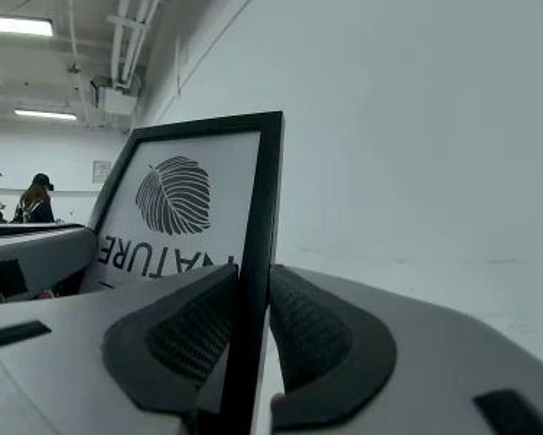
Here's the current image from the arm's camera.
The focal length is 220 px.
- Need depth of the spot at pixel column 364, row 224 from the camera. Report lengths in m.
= 0.530
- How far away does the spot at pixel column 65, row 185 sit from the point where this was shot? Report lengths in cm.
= 389.0
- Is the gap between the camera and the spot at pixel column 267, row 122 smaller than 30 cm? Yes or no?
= Yes.
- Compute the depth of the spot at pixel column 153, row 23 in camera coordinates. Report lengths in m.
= 1.807
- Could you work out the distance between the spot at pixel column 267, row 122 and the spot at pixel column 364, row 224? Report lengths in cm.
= 46.1
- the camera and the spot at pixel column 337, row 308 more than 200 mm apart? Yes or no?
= No.
